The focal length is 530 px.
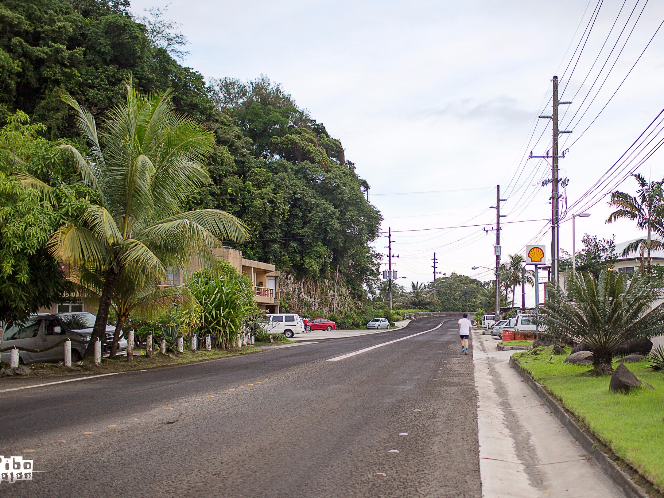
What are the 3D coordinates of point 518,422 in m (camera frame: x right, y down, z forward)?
(3.04, 2.83, 8.64)

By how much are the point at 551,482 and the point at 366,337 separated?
112 ft

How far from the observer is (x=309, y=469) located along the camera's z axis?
5.61m

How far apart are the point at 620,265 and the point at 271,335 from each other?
116 ft

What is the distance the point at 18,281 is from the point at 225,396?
21.1 feet

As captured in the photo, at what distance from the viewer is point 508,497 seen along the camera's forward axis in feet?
16.5

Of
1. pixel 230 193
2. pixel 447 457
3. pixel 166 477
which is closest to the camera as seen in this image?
pixel 166 477

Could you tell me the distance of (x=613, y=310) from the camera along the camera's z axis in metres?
11.6

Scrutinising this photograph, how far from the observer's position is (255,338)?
31594 mm

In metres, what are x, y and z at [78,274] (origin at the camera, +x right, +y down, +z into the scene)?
(-7.44, 0.75, 15.70)

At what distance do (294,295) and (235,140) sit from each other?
16481mm

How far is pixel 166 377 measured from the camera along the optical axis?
12.9 m

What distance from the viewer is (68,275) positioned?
15.7m

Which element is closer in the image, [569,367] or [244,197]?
[569,367]

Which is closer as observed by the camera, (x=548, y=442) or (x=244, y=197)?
(x=548, y=442)

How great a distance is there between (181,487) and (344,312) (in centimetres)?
5761

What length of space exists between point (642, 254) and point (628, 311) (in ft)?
91.5

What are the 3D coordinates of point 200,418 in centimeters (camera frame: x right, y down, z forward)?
(-197, 253, 795)

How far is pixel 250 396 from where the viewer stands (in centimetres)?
1001

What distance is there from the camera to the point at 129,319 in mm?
19679

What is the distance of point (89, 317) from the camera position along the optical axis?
17.5 meters

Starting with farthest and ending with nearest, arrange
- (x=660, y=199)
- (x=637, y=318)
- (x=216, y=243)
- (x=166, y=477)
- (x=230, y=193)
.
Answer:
(x=230, y=193) → (x=660, y=199) → (x=216, y=243) → (x=637, y=318) → (x=166, y=477)

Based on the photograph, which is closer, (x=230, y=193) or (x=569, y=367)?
(x=569, y=367)
